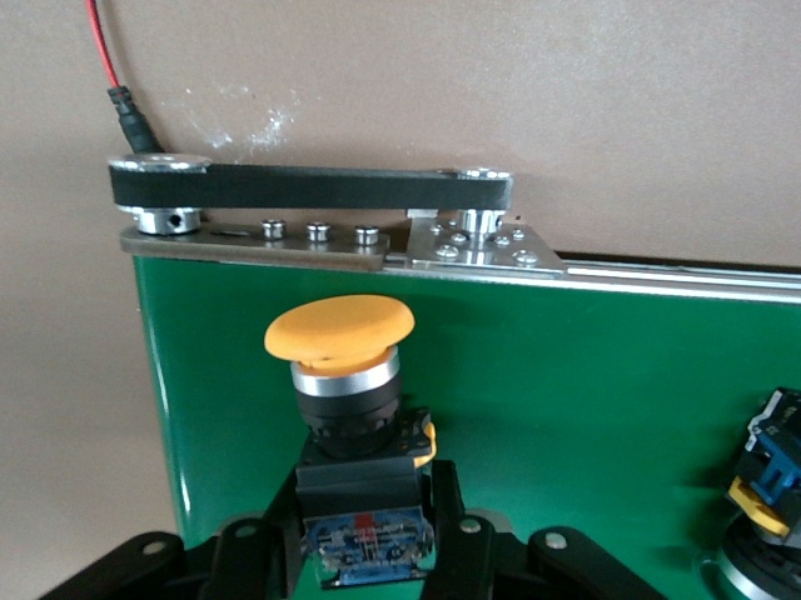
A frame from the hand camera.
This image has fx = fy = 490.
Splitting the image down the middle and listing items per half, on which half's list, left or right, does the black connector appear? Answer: left
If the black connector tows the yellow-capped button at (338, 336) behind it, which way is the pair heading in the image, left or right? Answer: left
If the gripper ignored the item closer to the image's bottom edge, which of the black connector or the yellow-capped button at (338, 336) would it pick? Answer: the black connector
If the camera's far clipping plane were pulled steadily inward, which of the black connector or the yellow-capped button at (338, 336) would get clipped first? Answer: the black connector
